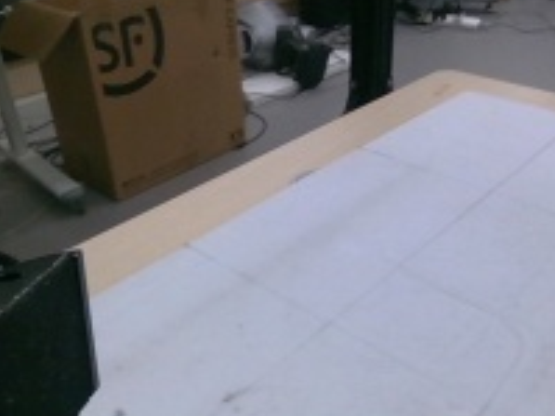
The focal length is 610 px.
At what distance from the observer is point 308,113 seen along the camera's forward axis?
2332 millimetres

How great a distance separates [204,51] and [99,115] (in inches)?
15.03

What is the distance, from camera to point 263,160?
1.877 ft

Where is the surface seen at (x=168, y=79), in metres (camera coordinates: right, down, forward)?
(-0.308, -0.365, 1.790)

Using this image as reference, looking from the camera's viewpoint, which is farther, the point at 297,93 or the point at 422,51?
the point at 422,51

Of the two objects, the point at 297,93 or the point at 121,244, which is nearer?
the point at 121,244

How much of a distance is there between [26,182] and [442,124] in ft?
5.356

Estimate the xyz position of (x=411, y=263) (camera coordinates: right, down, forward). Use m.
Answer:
(0.090, 0.037, 0.397)

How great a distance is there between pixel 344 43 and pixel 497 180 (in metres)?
2.674

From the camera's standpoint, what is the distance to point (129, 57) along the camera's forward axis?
1.679m

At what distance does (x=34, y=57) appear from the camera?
5.263 feet

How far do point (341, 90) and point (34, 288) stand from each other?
2492 mm

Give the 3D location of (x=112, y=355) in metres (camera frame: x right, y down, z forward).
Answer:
(-0.091, 0.083, 0.340)

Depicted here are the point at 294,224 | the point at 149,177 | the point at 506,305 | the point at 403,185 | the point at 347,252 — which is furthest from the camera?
the point at 149,177

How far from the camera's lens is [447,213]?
451mm

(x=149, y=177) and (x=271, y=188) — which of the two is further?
(x=149, y=177)

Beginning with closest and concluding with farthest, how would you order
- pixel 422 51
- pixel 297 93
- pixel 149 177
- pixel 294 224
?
pixel 294 224 → pixel 149 177 → pixel 297 93 → pixel 422 51

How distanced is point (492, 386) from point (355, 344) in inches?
3.02

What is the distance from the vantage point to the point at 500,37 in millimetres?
3080

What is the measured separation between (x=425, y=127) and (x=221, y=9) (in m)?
1.384

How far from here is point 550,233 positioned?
0.419 meters

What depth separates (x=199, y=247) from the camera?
16.88 inches

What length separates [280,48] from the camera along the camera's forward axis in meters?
2.583
